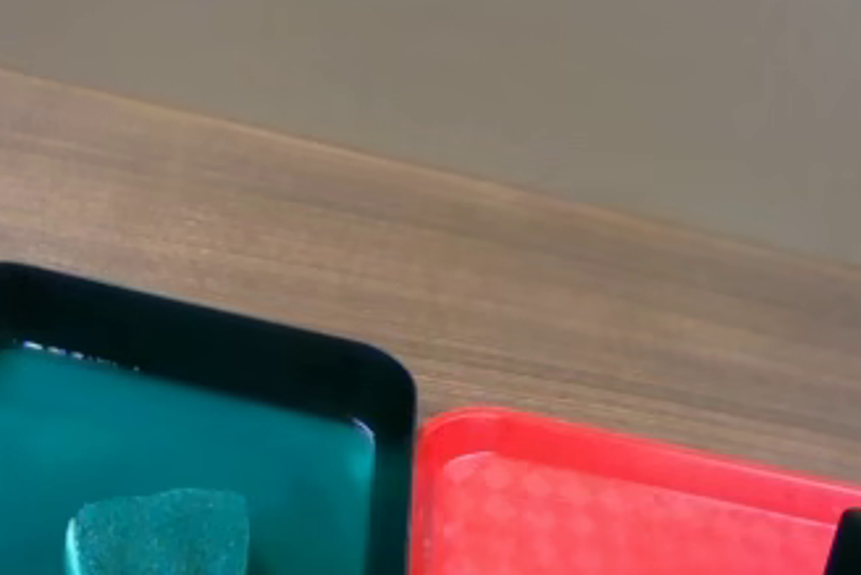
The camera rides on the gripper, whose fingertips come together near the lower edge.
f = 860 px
Say whether the dark green tray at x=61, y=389 is less than 400 millimetres from the pincer tips. Yes or no?
Yes

